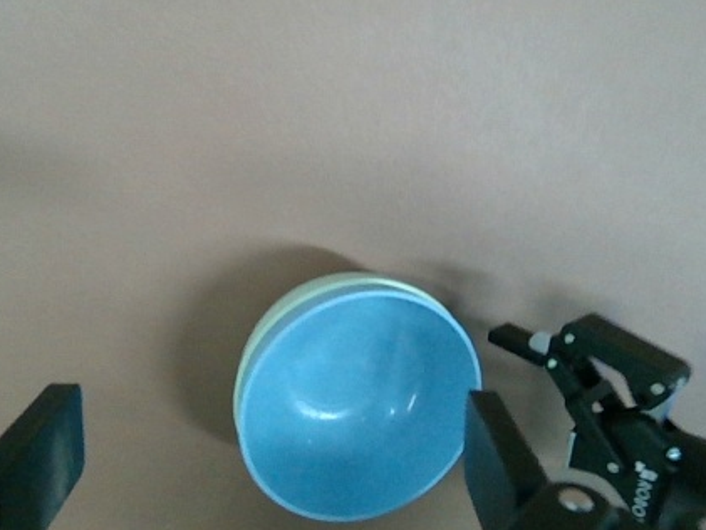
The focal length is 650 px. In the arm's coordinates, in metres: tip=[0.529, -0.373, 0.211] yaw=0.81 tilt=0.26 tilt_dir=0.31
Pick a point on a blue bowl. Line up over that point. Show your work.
Blue bowl: at (356, 381)
Where the gripper would land: (212, 212)
Offset right in the picture ≈ 0.078 m
Offset up in the picture ≈ -0.105 m
Picture right, in the arm's axes = (cos(yaw), sin(yaw)) = (cos(0.81), sin(0.81)) = (0.689, 0.724)
Picture up, in the arm's axes = (-sin(yaw), cos(yaw)) = (-0.724, 0.689)
Move = offset right · picture right + offset up · picture up = 0.078 · (0.689, 0.724) + (-0.105) · (-0.724, 0.689) = (0.130, -0.016) m
New position = tip + move = (0.529, -0.373) + (0.130, -0.016) = (0.659, -0.389) m
Distance to move = √(0.130² + (-0.016)²) = 0.131 m
Lined up before moving (within 0.02 m)? 0.131 ≥ 0.02, so no
